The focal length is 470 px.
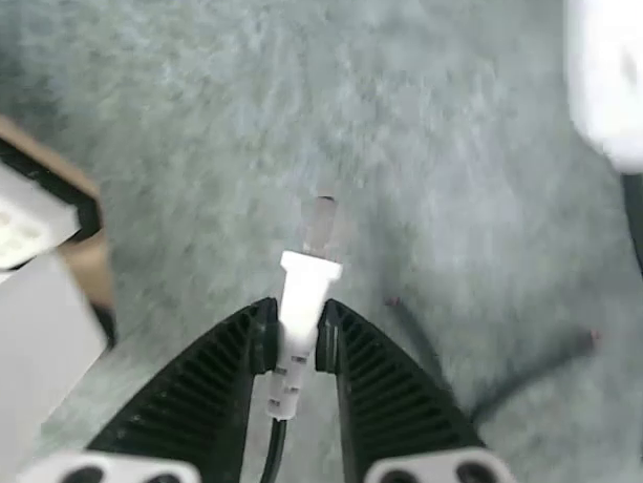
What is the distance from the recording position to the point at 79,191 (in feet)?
0.553

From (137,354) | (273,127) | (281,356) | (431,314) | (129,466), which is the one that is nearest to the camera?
(129,466)

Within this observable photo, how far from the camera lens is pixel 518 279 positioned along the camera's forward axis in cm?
15.9

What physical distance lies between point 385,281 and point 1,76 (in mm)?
147

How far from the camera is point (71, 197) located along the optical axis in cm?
16.7

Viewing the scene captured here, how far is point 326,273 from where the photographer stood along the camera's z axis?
119mm

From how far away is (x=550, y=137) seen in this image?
0.450ft

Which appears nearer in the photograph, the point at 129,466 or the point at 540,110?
the point at 129,466

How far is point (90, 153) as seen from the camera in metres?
0.164

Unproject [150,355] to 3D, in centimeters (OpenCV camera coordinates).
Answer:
(-7.3, 4.8, 20.3)

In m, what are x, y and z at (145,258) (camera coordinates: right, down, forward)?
(-0.067, 0.007, 0.181)

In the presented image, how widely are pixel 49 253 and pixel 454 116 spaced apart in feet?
0.471

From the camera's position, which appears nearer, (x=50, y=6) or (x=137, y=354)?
(x=50, y=6)

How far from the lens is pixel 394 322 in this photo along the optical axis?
0.175 metres

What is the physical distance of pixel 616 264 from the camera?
5.95 inches

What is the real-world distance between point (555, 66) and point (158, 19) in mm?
114

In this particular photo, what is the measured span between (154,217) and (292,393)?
0.273 feet
